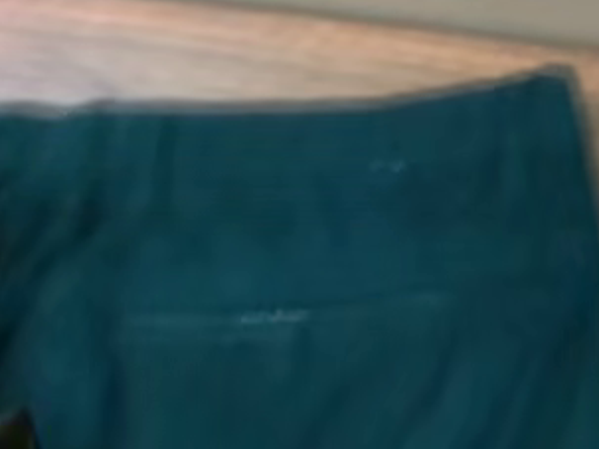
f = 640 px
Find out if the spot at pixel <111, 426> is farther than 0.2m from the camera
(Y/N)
Y
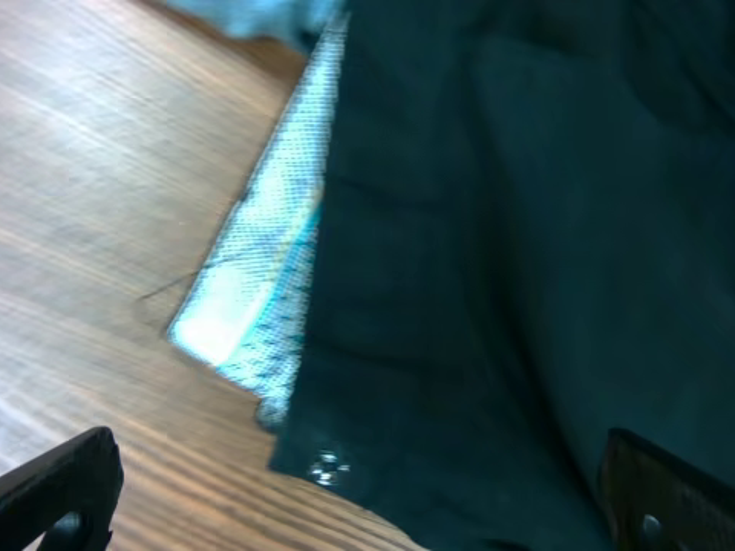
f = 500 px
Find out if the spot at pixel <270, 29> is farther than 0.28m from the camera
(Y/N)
N
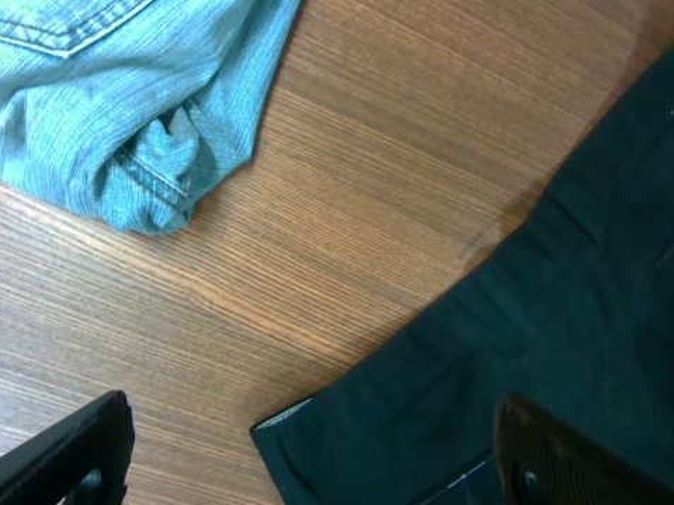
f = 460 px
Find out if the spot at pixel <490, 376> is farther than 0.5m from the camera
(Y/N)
N
